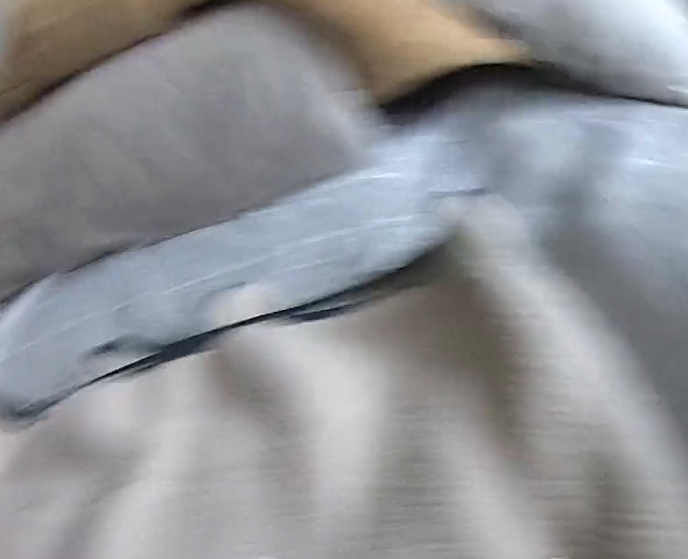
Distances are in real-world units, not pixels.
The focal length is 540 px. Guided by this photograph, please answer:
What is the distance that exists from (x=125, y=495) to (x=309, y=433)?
145 millimetres

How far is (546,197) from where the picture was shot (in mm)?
426

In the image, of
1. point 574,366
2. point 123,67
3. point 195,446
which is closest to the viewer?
point 574,366

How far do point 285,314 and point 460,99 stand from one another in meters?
0.379

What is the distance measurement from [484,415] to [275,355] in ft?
0.558

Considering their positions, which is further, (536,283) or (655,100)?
(655,100)

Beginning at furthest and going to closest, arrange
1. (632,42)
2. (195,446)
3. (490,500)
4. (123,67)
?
(123,67)
(632,42)
(195,446)
(490,500)

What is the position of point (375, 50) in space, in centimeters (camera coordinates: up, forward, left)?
(22.6, 49.7, -2.3)

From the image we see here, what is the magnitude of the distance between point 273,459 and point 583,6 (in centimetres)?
52.3

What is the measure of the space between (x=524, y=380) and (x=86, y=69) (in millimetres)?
626

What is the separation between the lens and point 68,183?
1.887ft

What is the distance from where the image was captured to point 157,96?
0.539 m

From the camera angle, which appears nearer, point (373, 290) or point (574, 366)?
point (574, 366)

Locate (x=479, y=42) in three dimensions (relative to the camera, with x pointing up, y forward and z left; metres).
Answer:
(0.255, 0.519, -0.127)

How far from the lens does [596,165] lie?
415 millimetres

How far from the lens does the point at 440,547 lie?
0.229 m

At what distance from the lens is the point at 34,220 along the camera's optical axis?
0.595m

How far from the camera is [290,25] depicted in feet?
1.728

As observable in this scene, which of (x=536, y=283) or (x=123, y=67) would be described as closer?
(x=536, y=283)

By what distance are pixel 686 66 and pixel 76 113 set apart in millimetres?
658

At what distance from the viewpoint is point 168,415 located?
38.4cm

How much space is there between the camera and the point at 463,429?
0.910 feet

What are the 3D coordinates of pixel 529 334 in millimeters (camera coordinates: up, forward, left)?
(-32, 326, -116)
